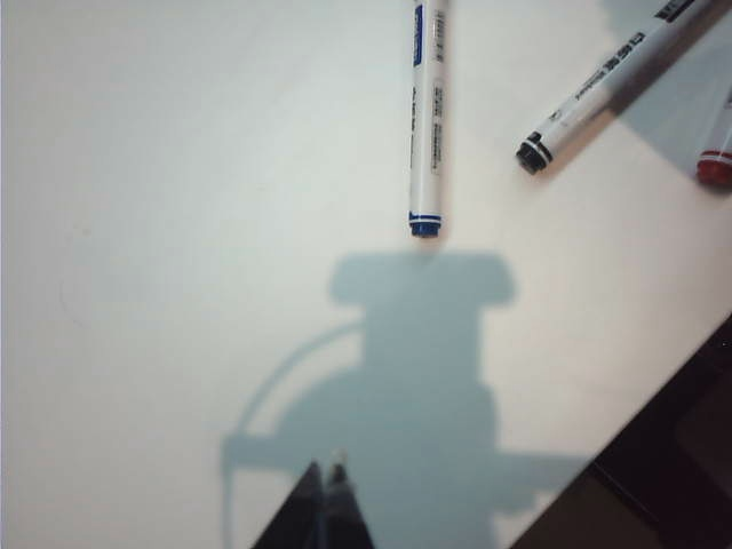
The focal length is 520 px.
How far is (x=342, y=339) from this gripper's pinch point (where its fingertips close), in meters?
0.166

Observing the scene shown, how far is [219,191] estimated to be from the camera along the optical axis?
0.281m

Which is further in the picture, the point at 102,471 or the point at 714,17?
the point at 102,471

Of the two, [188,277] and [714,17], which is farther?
[188,277]

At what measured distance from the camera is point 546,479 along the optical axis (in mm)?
235

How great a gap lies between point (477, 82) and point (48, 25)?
26.2cm

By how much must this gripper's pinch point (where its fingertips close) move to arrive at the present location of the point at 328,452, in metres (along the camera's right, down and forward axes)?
(-0.014, 0.050, 0.165)

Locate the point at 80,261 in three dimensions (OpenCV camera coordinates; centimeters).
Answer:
(-16.9, -0.8, 30.0)

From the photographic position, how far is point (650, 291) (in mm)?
229

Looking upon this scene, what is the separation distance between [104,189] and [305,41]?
141mm

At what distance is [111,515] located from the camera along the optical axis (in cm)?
28.7

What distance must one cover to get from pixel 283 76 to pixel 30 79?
16.6 centimetres

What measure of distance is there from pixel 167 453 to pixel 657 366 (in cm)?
24.7

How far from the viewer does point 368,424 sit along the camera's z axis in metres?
0.255

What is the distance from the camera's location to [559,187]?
9.45 inches

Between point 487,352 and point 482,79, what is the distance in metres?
0.131

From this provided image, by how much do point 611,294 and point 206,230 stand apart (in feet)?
0.675

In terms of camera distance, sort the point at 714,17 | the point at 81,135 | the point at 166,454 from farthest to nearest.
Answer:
the point at 81,135
the point at 166,454
the point at 714,17

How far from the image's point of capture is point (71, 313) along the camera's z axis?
0.300 metres

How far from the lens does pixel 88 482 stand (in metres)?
0.291

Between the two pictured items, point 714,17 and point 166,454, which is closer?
point 714,17

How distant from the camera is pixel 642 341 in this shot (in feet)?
0.750

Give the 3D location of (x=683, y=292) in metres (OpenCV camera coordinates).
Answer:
(0.133, 0.007, 0.226)

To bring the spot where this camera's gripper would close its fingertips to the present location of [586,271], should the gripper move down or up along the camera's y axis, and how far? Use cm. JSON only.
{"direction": "up", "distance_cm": 4.0}

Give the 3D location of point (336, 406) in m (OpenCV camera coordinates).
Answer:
(-0.019, 0.065, 0.260)

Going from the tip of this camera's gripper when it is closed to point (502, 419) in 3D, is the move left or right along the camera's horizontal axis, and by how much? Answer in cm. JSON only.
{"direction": "right", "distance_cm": 6.8}

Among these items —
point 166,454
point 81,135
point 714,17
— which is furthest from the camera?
point 81,135
